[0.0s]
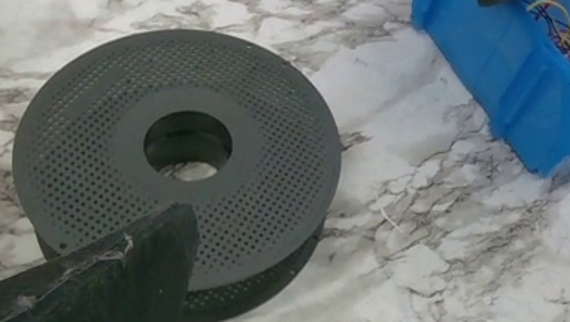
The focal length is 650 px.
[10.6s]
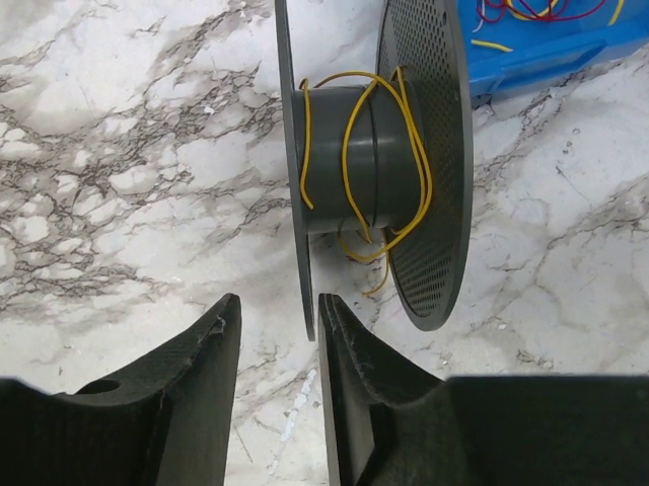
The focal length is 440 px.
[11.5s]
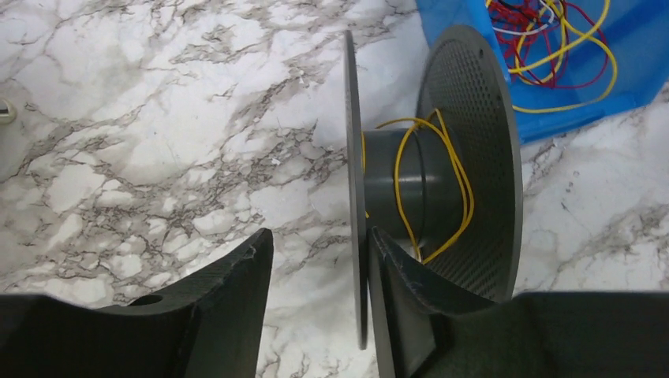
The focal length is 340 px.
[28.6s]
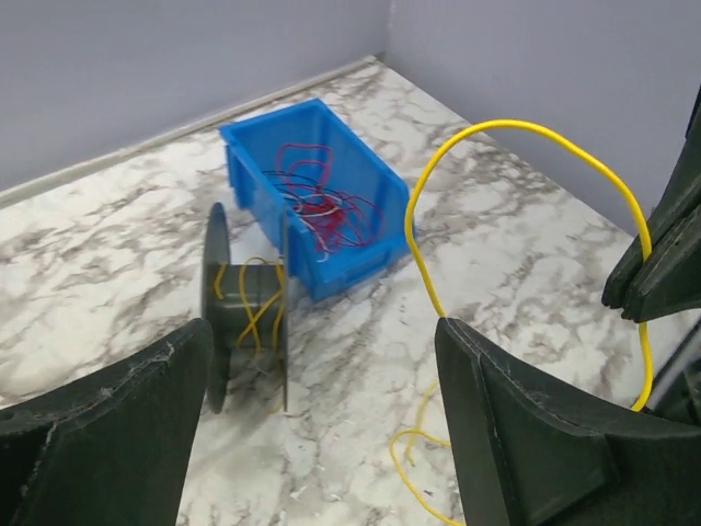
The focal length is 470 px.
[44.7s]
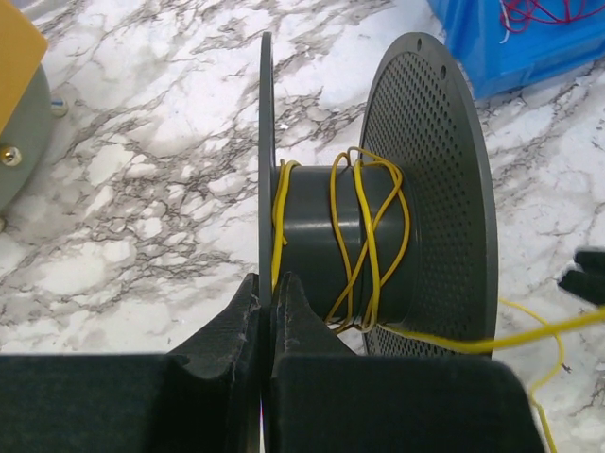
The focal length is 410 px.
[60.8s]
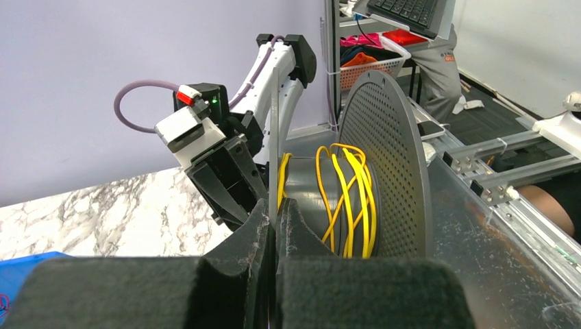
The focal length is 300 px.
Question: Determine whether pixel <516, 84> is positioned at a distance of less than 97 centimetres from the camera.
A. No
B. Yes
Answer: A.

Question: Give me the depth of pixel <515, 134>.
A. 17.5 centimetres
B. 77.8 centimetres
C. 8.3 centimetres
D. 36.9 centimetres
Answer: B.

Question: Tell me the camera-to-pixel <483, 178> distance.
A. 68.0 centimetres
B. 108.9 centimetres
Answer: A.

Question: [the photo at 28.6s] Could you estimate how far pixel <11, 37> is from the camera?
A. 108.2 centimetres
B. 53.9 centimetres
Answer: B.

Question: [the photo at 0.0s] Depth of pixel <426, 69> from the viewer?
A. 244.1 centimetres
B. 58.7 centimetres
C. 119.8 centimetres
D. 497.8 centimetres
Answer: B.

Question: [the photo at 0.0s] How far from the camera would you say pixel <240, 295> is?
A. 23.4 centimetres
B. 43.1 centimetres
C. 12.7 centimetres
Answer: B.

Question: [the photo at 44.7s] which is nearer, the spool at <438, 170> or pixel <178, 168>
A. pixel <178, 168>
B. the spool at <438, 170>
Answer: B.

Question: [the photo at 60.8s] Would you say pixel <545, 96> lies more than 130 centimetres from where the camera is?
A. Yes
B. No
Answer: A.

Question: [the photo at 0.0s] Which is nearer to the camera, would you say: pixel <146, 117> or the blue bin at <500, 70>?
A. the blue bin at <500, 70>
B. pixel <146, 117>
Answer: B.

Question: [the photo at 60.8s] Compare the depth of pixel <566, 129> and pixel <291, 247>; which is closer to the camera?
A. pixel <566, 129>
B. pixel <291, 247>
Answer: B.

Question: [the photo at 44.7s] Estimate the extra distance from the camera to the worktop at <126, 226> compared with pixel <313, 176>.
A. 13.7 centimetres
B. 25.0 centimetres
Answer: B.

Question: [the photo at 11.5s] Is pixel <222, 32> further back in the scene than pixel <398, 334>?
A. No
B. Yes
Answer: B.

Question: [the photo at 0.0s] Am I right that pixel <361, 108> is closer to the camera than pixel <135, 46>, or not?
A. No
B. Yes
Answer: A.

